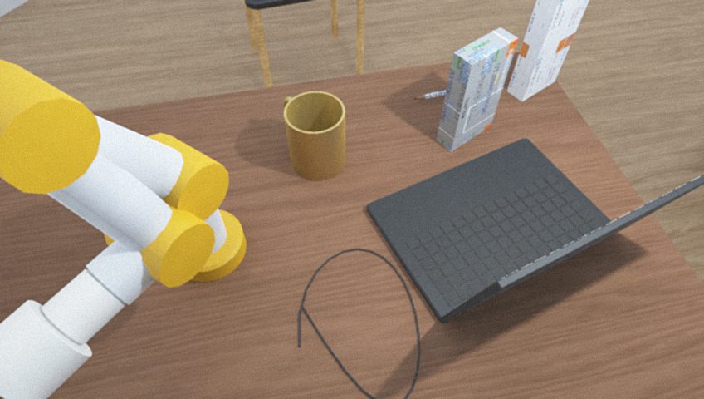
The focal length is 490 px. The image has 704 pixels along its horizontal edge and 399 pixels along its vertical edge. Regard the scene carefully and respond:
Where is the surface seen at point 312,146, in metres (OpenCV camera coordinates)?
(-0.056, -0.075, 0.693)

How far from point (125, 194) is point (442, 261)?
402 millimetres

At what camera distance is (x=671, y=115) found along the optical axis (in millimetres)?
1970

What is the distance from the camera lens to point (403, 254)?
66.3 cm

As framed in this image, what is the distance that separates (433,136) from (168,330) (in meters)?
0.499

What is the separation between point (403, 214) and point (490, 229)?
0.409 ft

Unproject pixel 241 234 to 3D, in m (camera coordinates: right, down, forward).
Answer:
(-0.150, 0.048, 0.658)

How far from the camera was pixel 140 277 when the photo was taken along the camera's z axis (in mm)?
489

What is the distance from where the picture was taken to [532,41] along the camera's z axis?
2.565 feet

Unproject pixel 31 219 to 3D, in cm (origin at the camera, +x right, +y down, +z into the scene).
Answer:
(-47.1, 3.0, 71.2)

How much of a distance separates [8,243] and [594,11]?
8.589ft

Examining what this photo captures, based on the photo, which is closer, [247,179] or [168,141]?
[168,141]

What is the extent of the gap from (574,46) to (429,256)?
78.31 inches

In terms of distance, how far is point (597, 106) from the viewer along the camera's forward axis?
6.560ft

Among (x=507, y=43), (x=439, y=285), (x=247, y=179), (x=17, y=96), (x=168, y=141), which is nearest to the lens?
(x=17, y=96)

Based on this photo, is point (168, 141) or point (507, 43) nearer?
point (168, 141)

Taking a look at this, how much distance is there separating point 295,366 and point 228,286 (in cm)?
14.3

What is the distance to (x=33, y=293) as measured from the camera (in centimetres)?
64.1

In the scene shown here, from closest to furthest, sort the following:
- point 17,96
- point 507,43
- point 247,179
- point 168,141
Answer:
point 17,96 < point 168,141 < point 507,43 < point 247,179

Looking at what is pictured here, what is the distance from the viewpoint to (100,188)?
1.355 ft

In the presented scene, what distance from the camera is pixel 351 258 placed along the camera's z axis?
26.52 inches

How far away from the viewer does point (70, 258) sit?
674mm
